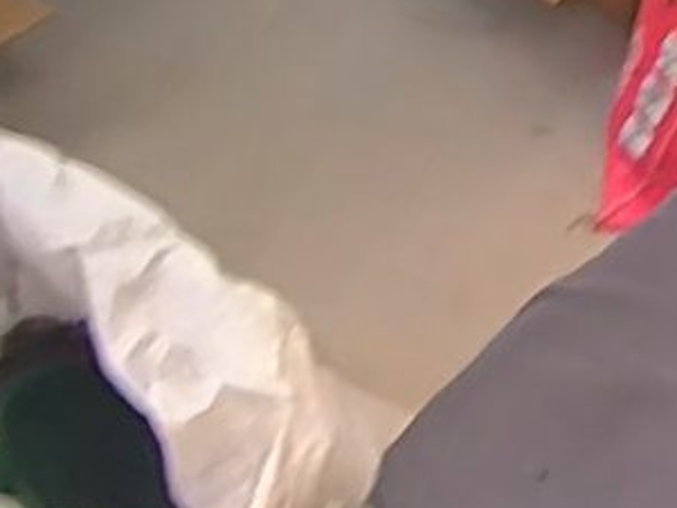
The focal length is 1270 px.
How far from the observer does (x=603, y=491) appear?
550 millimetres

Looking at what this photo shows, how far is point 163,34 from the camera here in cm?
155.7

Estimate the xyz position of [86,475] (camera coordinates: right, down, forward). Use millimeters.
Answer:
(-158, 143, 842)

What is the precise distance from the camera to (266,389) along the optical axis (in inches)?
28.75

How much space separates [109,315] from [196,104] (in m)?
0.754

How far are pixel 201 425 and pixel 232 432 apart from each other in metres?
0.019

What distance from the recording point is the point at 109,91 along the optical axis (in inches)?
59.87

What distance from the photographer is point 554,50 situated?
4.583ft

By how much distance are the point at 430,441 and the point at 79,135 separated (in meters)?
1.007

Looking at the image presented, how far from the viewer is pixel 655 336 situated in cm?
57.8

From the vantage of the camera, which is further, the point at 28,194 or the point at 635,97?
the point at 635,97

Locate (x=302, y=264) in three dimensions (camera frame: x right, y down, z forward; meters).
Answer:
(-0.033, 0.011, 1.296)

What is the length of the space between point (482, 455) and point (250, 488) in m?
0.209

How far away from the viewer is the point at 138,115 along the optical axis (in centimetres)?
147.5

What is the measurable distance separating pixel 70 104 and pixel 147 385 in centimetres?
84.2

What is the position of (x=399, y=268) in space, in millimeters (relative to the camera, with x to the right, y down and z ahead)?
(62, 15, 1279)

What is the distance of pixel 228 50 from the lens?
1.539m

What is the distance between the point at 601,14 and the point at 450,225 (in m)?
0.298

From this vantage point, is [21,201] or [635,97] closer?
[21,201]

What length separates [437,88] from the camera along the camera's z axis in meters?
1.433
